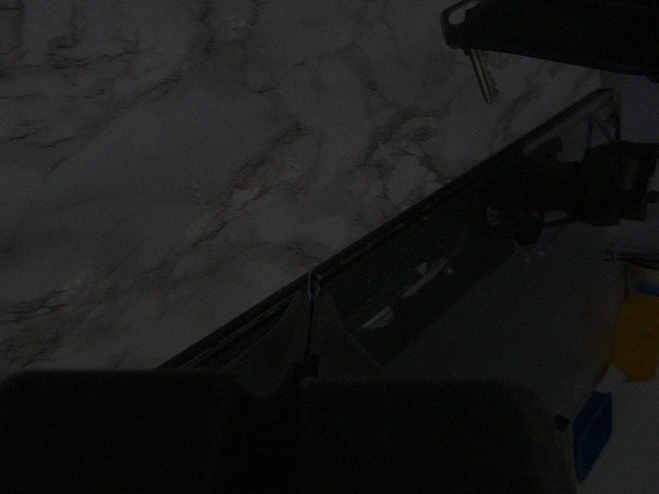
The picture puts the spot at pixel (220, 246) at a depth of 29.6 cm.
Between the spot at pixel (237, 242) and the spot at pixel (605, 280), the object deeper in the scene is the spot at pixel (605, 280).
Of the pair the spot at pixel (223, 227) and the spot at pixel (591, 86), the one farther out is the spot at pixel (591, 86).
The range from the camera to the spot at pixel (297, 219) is 33.2 cm.
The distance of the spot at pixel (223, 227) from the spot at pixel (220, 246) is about 1.4 cm.
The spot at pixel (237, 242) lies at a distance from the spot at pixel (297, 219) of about 5.5 cm.
